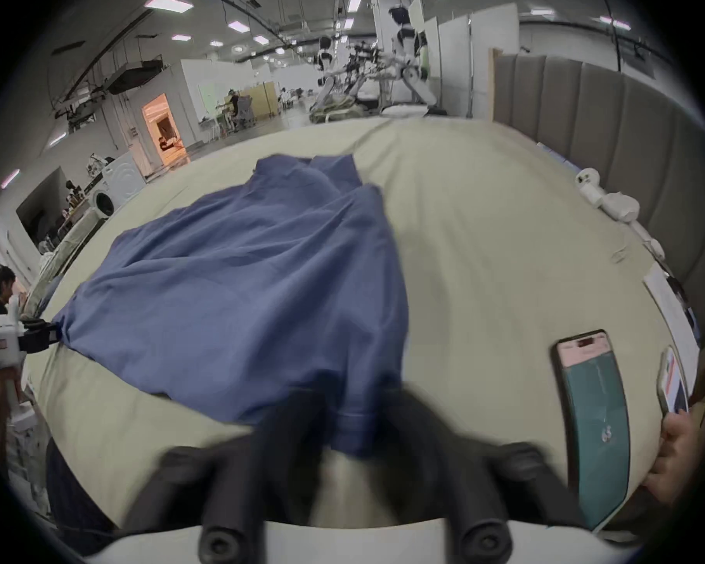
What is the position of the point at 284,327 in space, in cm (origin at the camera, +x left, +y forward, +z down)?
(3.6, 11.4, 2.4)

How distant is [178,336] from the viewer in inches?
4.81

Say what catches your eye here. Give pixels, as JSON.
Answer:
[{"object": "padded headboard", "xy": [621, 145]}, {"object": "phone", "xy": [593, 424]}]

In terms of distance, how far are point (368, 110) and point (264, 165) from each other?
15.640 feet

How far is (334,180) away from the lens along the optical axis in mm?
269

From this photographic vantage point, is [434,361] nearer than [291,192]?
Yes

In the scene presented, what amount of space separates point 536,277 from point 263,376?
22.3cm

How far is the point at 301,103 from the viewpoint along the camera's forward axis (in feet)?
19.076

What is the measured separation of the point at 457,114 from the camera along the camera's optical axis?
8.226 ft

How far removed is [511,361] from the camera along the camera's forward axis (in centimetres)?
11.5

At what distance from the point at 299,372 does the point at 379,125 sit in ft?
2.431

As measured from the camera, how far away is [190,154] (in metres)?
4.482

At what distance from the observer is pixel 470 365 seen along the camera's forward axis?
0.120 metres

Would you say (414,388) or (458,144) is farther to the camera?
(458,144)

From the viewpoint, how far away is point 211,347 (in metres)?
0.115

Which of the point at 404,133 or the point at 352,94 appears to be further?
the point at 352,94

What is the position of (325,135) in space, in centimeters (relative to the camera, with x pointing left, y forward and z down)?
(7.6, 54.3, -42.1)

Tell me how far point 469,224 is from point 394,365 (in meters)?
0.176
